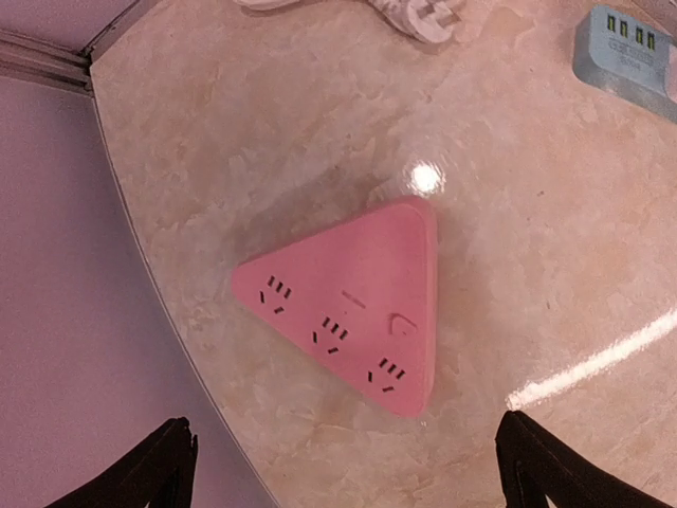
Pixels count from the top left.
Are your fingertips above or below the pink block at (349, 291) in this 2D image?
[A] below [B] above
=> A
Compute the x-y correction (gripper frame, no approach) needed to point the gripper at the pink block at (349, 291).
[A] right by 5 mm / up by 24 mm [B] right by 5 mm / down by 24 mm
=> B
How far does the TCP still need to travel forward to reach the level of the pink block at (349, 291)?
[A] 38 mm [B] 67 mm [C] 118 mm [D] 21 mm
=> C
